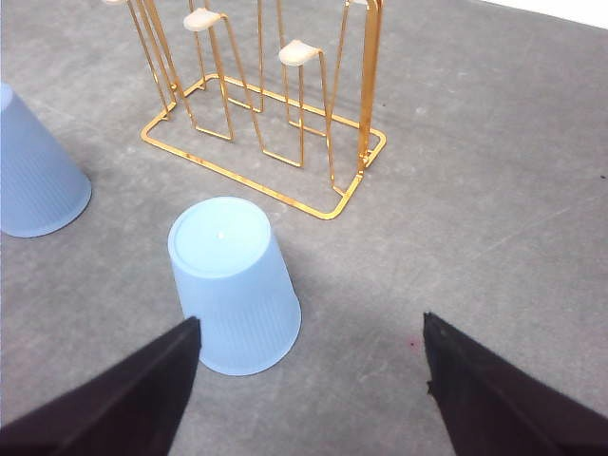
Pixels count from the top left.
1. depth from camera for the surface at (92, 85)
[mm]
Around 500 mm.
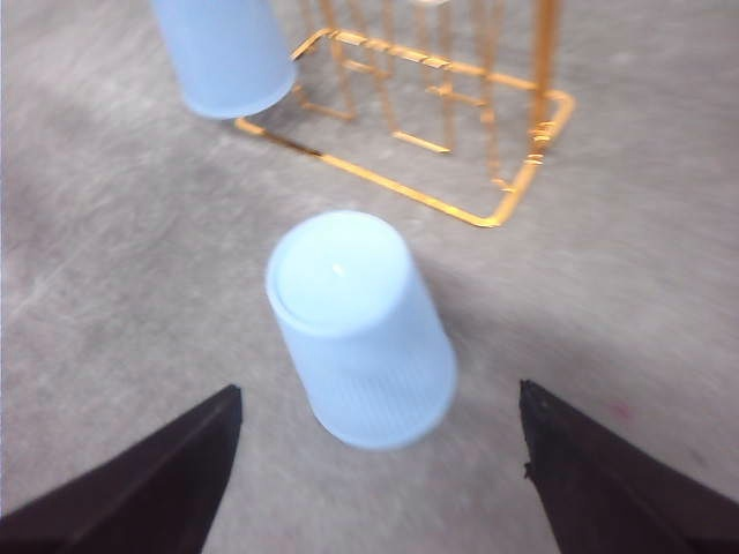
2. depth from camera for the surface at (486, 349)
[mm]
Around 287 mm.
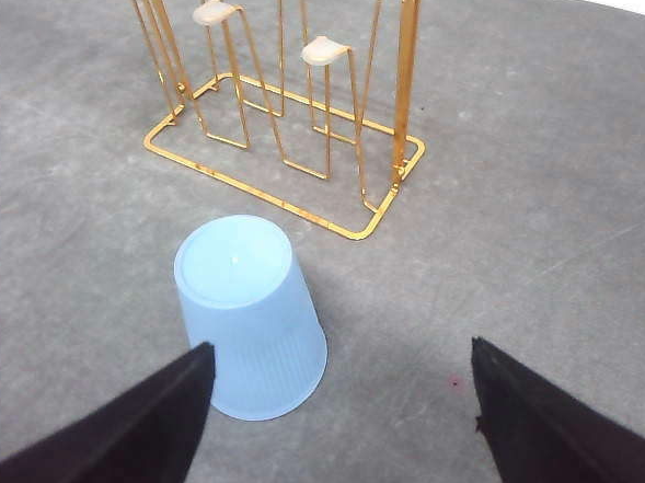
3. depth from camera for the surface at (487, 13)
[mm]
Around 573 mm.
